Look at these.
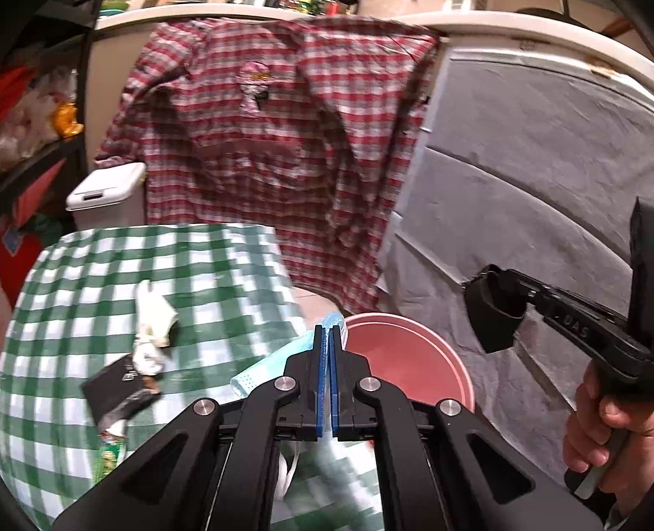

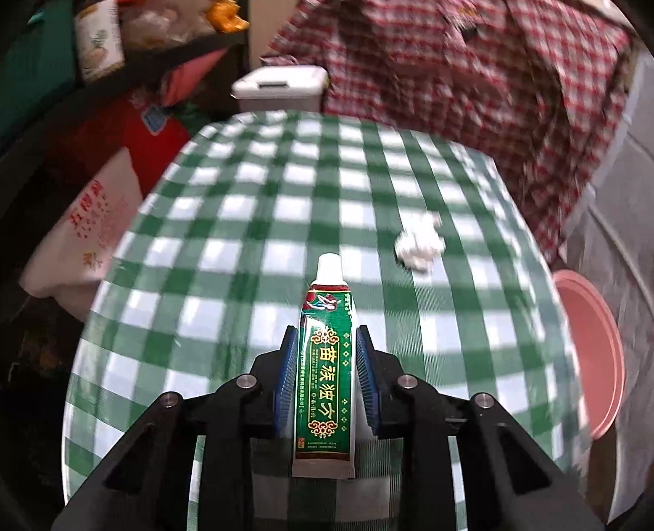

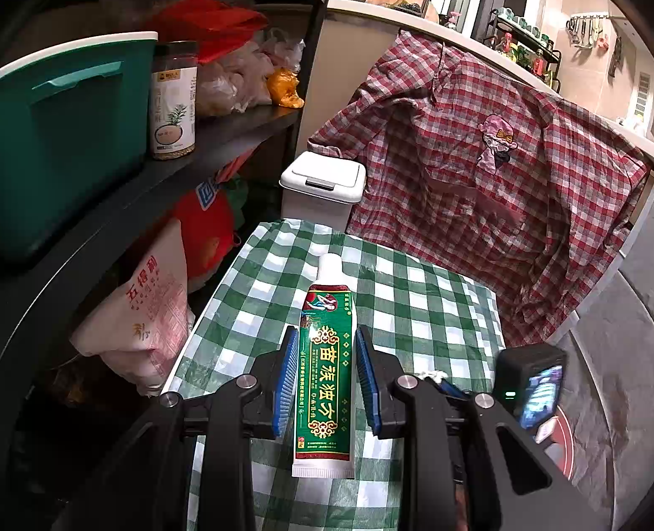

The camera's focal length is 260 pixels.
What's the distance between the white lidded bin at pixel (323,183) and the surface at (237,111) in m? 0.260 meters
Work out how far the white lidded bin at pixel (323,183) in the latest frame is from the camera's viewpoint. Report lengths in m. 0.559 meters
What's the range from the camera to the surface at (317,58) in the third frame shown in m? 0.548 meters
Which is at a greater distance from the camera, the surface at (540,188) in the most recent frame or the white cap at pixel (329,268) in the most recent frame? The surface at (540,188) in the most recent frame
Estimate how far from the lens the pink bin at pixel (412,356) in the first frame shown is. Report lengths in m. 0.419 meters
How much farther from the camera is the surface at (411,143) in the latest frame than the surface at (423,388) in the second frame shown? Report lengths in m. 0.569 meters
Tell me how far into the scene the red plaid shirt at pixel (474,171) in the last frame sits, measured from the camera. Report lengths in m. 0.576 meters
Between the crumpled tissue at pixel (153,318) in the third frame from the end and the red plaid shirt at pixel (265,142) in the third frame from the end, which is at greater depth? The red plaid shirt
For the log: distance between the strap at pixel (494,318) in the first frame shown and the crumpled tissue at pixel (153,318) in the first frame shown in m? 0.323 meters
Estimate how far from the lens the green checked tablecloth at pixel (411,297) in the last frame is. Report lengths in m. 0.401 meters
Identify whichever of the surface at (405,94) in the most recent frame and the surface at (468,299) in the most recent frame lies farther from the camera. The surface at (405,94) in the most recent frame
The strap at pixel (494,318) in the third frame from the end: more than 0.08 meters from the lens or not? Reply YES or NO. YES
